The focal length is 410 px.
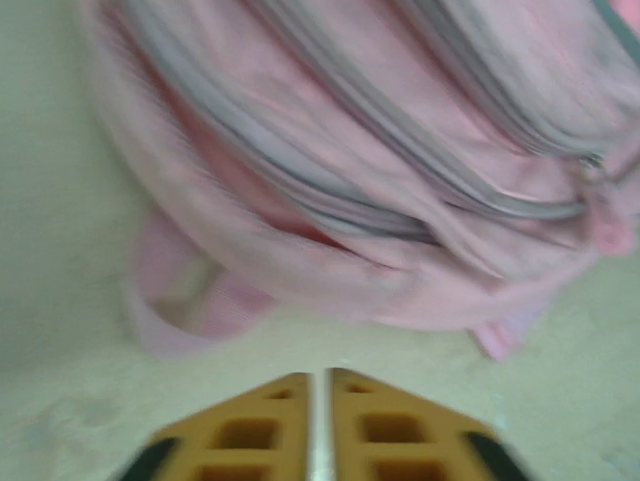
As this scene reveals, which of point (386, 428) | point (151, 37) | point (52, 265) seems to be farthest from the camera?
point (52, 265)

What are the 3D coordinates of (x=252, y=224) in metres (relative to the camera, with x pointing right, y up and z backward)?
(-0.023, 0.005, -0.141)

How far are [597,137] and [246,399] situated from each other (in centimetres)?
15.8

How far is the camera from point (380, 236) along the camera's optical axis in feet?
0.477

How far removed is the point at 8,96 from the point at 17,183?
0.115 feet

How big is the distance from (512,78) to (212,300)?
141 mm

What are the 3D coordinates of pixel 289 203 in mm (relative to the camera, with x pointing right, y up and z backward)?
(-10, 13, -140)

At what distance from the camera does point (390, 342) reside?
0.197 m

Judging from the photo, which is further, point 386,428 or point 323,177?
point 323,177

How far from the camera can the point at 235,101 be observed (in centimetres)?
12.8

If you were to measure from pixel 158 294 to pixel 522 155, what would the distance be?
154mm

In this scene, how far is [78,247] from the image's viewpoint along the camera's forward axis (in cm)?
15.7

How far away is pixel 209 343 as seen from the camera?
6.64 inches

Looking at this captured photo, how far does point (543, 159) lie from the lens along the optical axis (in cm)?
15.9

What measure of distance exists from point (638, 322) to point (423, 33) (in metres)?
0.238

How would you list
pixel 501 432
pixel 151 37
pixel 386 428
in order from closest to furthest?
pixel 386 428
pixel 151 37
pixel 501 432

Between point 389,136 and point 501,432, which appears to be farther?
point 501,432

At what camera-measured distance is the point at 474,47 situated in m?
0.133

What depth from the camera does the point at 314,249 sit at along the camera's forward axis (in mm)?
142

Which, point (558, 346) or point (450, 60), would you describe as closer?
point (450, 60)

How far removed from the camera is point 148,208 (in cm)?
16.8

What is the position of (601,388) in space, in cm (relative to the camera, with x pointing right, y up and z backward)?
(16.5, -8.6, -23.9)

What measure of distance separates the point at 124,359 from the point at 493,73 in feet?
0.559
